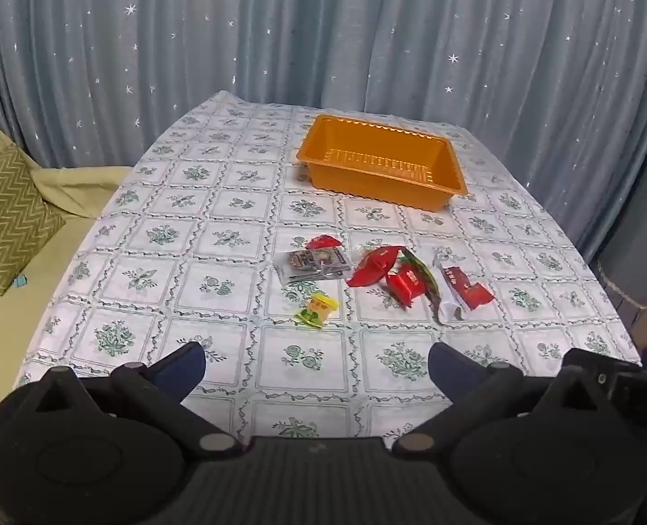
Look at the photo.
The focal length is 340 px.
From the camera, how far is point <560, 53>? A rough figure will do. 74 centimetres
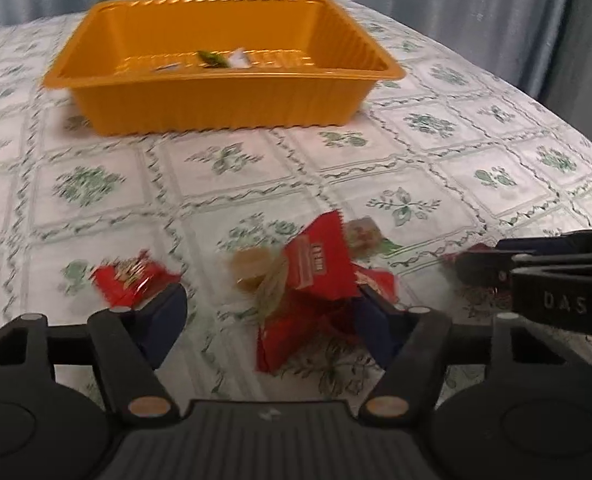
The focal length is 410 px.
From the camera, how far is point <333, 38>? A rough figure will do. 38 centimetres
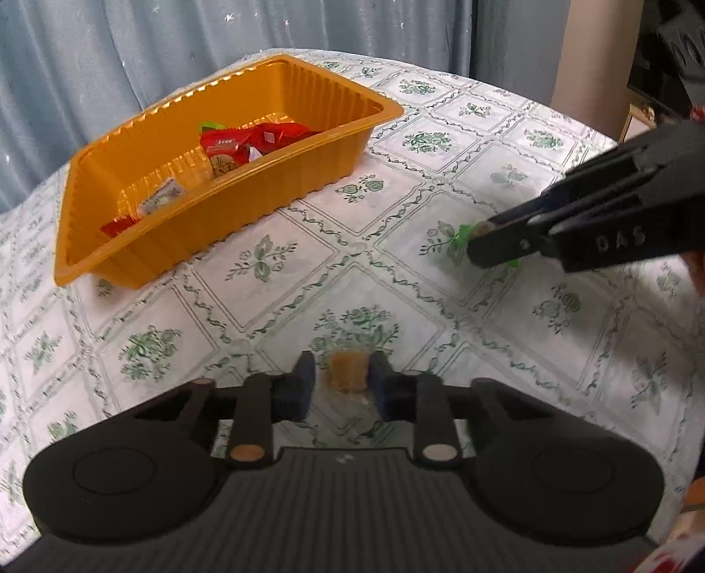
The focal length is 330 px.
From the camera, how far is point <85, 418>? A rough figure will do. 16 centimetres
